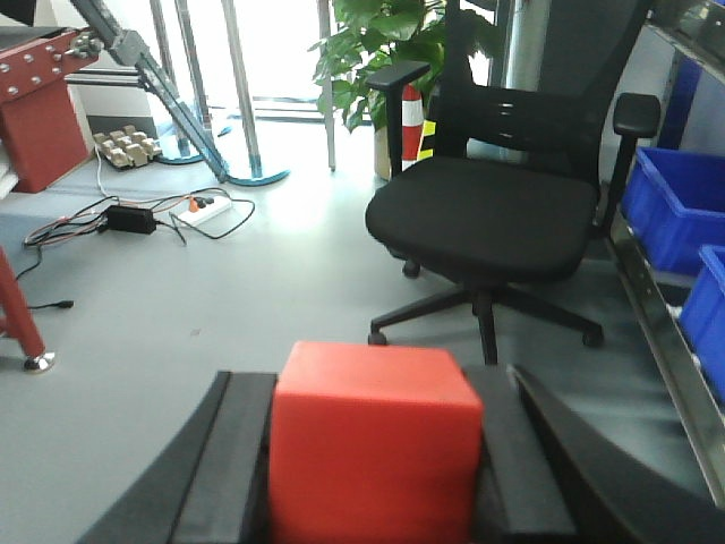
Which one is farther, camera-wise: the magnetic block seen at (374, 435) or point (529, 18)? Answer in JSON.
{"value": "point (529, 18)"}
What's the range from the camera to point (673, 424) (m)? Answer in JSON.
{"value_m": 1.30}
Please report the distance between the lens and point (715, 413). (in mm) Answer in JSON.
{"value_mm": 914}
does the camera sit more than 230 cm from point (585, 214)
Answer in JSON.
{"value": false}
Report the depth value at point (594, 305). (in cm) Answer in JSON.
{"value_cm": 167}
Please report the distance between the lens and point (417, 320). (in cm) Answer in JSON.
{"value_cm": 163}
